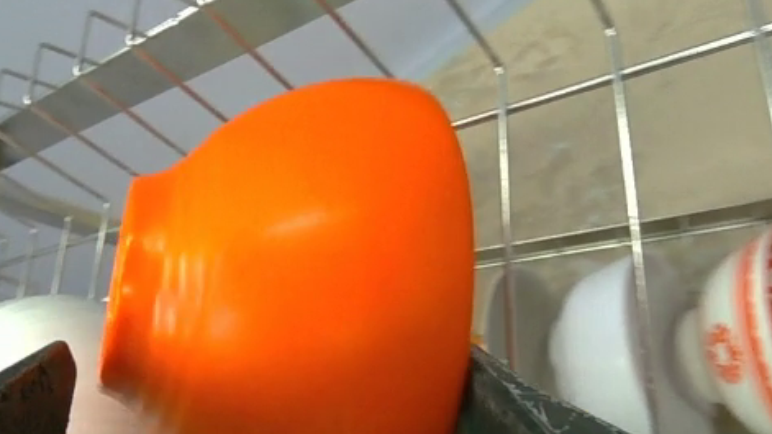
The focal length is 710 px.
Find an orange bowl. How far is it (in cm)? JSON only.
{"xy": [297, 308], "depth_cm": 11.8}
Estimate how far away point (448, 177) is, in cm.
12.8
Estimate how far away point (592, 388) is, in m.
0.342
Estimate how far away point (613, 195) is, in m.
0.498
